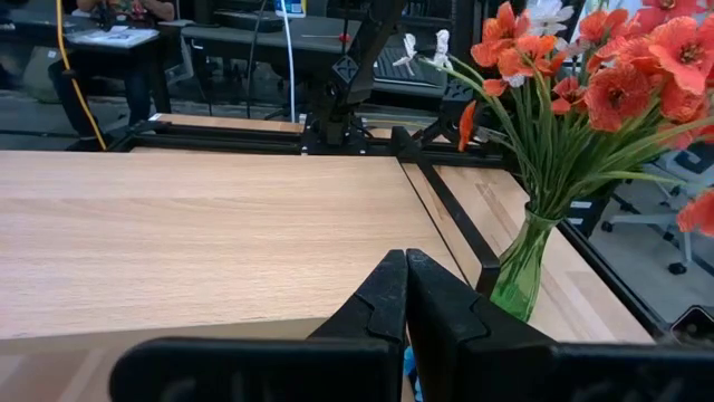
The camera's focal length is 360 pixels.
how far away is the surface at x=623, y=230 from the camera in this shot
I need it in metres. A rough figure will do. about 2.21 m
How far off is the surface at x=358, y=46 from whoever took this picture? I need it in metres. A rough figure will do. about 0.57 m
From the camera, how far is the surface at x=364, y=127? I need it in metres. A rough figure will do. about 0.77 m
How far does the camera sit from the surface at x=465, y=252? I need it in metres. A rough figure will do. about 0.22 m
How far does the surface at x=339, y=243 lie from the point of view of this shot? I need it in metres. A rough figure will do. about 0.24 m
